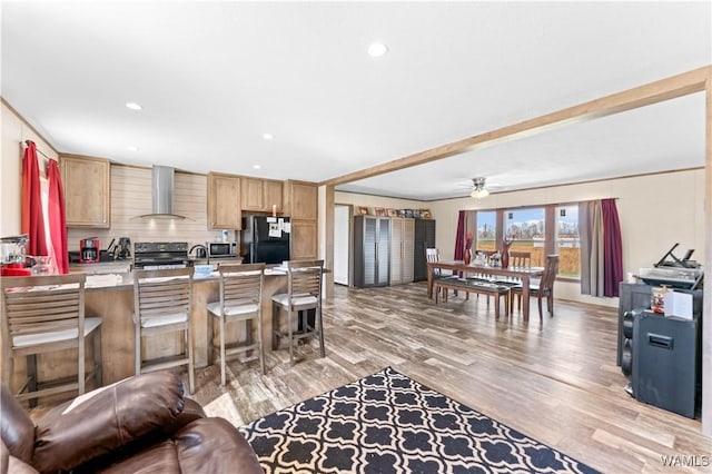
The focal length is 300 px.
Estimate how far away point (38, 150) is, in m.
2.803
